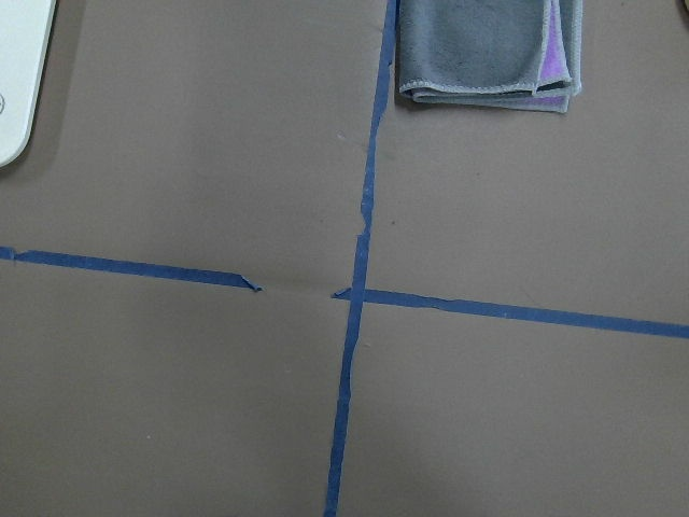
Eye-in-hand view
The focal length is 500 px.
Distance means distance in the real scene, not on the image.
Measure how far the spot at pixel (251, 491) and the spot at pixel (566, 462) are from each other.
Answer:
The distance separating the spot at pixel (251, 491) and the spot at pixel (566, 462) is roughly 0.239 m.
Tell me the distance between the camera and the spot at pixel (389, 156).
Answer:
In camera coordinates, the spot at pixel (389, 156) has a depth of 0.382 m.
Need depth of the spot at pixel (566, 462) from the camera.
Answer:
Along the camera's viewing axis, the spot at pixel (566, 462) is 0.373 m out.
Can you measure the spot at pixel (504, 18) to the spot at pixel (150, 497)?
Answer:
Straight-line distance, the spot at pixel (504, 18) to the spot at pixel (150, 497): 0.449 m.
